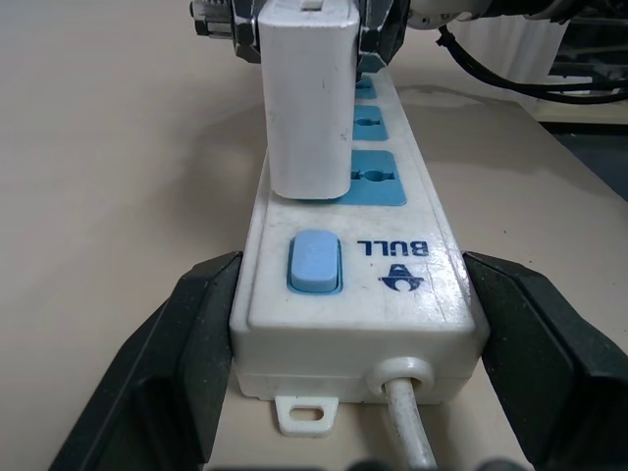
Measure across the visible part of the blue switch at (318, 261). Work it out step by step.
Real span ≈ 1.2 cm
Edges: (289, 261), (340, 261)
Apparent span = 340 - 289 = 51 px
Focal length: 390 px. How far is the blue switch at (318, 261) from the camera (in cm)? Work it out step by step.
Depth = focal length · real span / apparent span = 390 · 1.2 / 51 = 9.2 cm
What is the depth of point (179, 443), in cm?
6.7
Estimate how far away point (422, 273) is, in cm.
9.5
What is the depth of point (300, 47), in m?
0.082
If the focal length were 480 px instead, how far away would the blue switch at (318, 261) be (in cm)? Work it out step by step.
Depth = focal length · real span / apparent span = 480 · 1.2 / 51 = 11.3 cm
